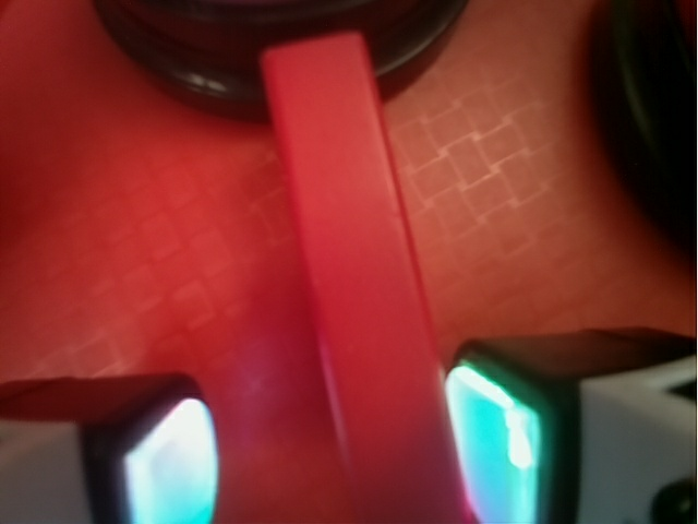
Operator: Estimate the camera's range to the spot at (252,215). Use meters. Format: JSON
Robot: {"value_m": 0.082}
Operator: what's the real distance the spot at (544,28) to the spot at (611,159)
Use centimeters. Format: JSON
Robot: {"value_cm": 3.8}
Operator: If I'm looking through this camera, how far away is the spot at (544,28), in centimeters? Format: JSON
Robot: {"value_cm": 8.7}
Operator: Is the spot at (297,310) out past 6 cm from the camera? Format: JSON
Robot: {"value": true}
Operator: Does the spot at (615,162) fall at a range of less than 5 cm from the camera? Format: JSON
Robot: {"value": false}
